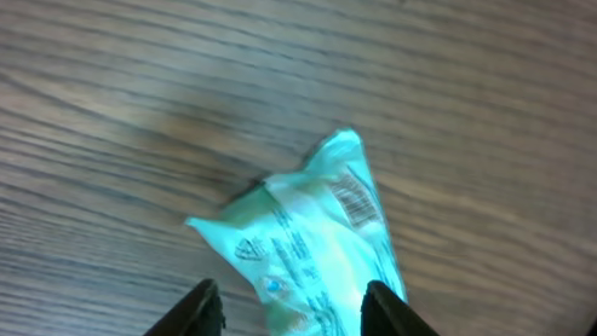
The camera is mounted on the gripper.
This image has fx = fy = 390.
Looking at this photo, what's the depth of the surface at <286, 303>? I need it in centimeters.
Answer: 15.5 centimeters.
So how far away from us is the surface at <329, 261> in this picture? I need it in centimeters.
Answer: 15.1 centimeters.
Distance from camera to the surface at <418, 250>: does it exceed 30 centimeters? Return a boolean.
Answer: False
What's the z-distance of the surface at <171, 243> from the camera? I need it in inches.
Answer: 7.0 inches.
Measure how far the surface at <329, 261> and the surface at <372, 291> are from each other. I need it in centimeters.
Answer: 6.5 centimeters.
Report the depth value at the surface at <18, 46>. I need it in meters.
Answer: 0.157 meters.
